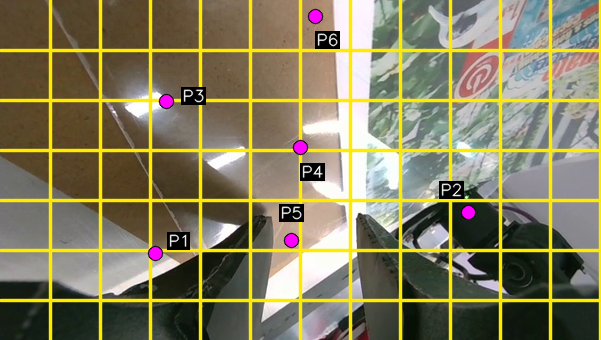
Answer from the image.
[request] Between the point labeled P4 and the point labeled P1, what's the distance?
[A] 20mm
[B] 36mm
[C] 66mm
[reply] [C] 66mm
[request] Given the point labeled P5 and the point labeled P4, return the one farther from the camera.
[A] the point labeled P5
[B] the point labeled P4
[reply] [A] the point labeled P5
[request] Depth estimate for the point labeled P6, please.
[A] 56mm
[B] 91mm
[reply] [B] 91mm
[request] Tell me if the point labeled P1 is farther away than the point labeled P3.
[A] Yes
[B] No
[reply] [A] Yes
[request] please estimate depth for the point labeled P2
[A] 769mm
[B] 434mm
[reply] [B] 434mm
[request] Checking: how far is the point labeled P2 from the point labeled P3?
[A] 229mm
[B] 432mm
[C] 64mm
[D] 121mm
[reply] [B] 432mm
